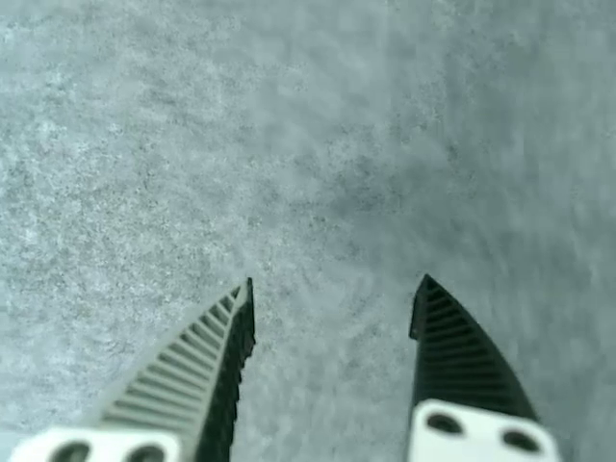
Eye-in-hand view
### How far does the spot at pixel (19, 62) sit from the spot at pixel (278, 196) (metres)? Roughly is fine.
0.12 metres

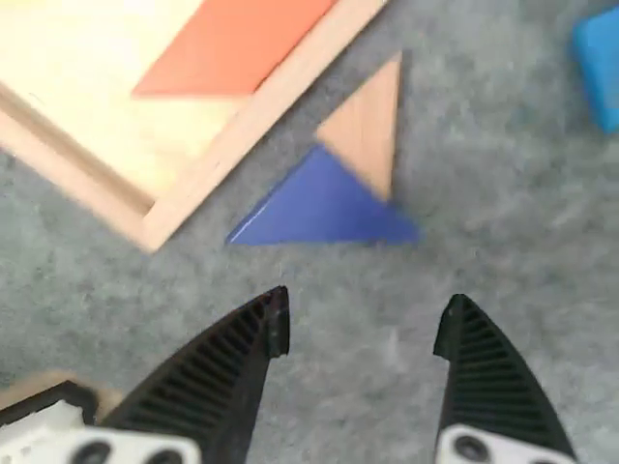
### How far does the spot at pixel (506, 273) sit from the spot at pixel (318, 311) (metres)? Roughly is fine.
0.07 metres

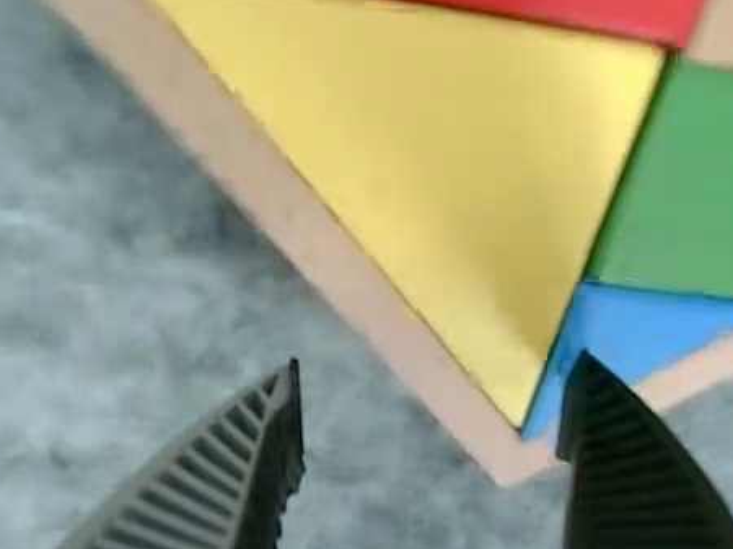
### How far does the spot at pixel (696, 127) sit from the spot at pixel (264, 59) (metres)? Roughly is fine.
0.06 metres

